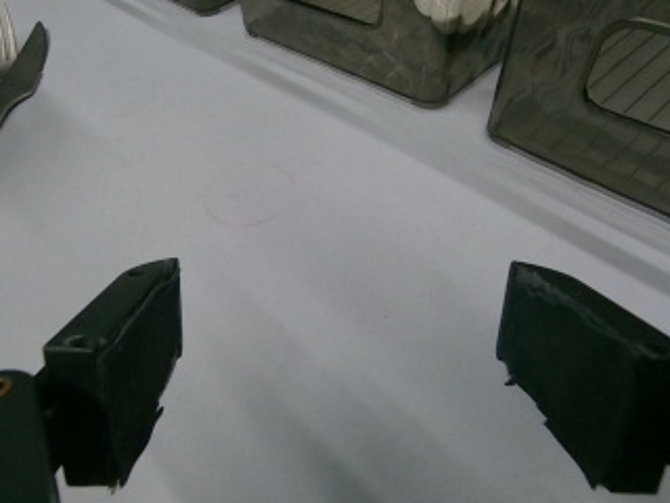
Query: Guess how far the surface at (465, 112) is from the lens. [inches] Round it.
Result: 9 inches or so.
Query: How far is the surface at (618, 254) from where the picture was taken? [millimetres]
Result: It's about 165 millimetres away.
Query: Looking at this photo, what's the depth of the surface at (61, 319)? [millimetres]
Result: Looks like 157 millimetres.
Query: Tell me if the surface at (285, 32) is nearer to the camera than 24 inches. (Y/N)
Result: Y
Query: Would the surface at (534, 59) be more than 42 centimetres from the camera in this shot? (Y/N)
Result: N
